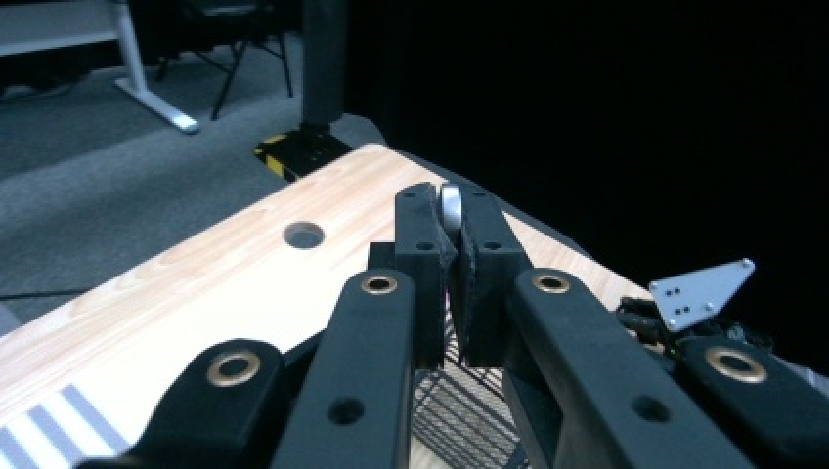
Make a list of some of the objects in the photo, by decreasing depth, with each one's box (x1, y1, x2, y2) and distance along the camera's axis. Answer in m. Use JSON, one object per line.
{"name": "black mesh basket", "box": [413, 317, 530, 469], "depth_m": 0.393}
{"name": "striped cloth", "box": [0, 385, 135, 469], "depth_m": 0.325}

